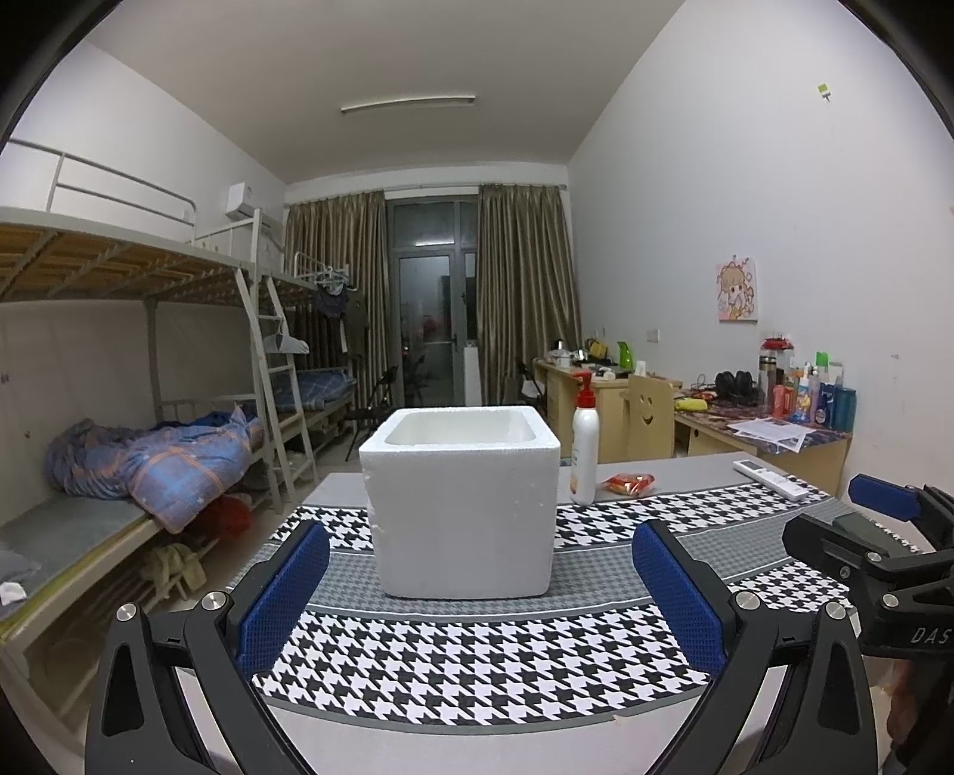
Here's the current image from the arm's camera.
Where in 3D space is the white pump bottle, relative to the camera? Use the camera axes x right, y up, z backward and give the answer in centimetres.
[15.0, -4.3, -51.6]
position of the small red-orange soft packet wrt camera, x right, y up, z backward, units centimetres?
[24.1, -11.1, -55.5]
